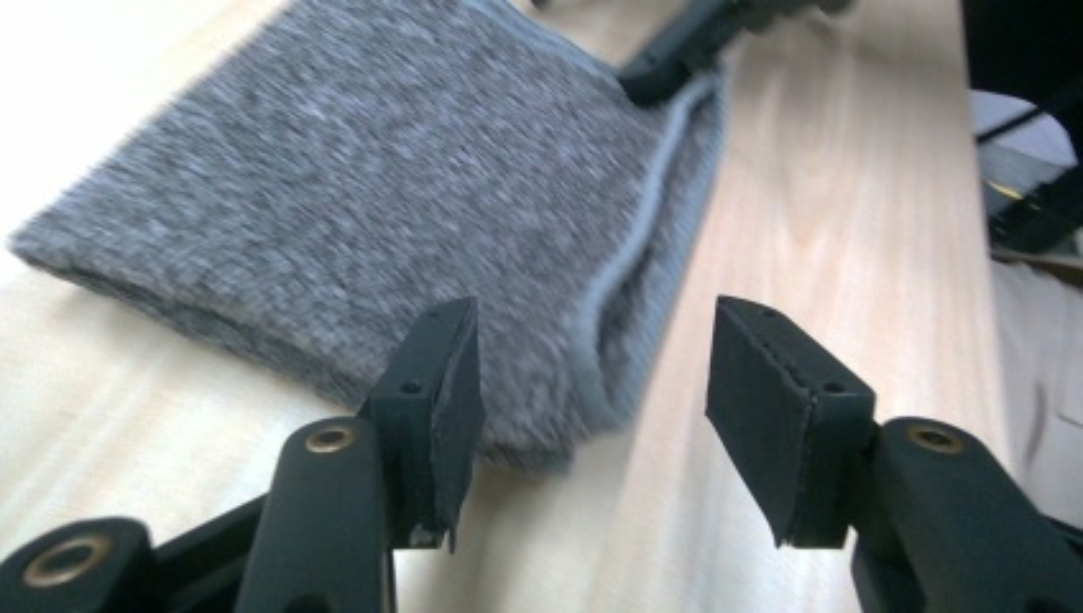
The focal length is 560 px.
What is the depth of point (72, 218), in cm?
12.4
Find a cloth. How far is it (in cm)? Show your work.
Position in the image: (412, 159)
Endpoints: (160, 115), (673, 290)
Apparent size = √((673 - 160)² + (290 - 115)²) = 542 px
Real size ≈ 14.5 cm
Depth = focal length · real size / apparent size = 560 · 14.5 / 542 = 15.0 cm
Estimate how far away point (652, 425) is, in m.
0.147
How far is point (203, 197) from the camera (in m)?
0.134
